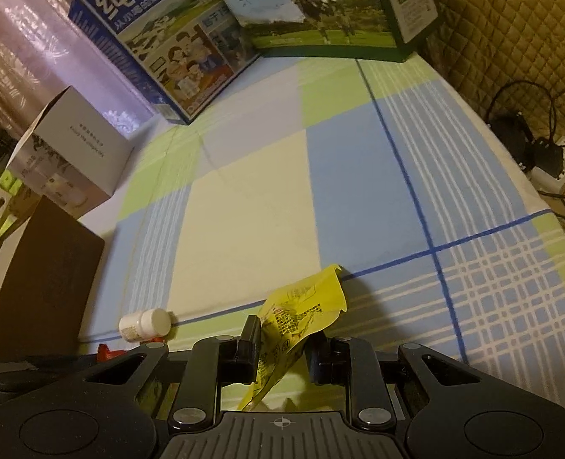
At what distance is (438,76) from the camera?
0.261 metres

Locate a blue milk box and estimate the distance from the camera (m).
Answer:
[164, 37], 0.370 m

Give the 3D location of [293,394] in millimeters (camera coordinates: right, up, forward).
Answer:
(7, -100, 173)

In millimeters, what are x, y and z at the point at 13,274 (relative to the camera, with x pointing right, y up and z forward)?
(-297, -44, 251)

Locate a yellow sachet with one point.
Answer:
[297,320]

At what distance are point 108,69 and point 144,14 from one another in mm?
1181

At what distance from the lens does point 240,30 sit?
0.441 metres

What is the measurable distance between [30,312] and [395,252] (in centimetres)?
37.0

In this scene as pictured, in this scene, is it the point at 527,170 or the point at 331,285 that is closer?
the point at 331,285

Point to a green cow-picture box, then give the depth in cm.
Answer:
[325, 3], 29.0 cm

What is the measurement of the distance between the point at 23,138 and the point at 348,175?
0.510 metres

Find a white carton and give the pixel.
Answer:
(71, 151)

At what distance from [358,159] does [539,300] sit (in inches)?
6.90

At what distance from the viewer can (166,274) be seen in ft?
0.952

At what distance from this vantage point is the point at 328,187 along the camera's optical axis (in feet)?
0.820

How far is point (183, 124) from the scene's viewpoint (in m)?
0.465

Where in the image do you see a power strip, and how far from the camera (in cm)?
(548, 181), 42.0 cm

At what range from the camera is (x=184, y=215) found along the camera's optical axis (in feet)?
1.073

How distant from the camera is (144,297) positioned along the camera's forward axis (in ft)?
0.947

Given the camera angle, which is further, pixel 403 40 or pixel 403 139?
pixel 403 40

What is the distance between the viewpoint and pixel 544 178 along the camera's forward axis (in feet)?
1.399

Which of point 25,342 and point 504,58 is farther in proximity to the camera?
point 504,58
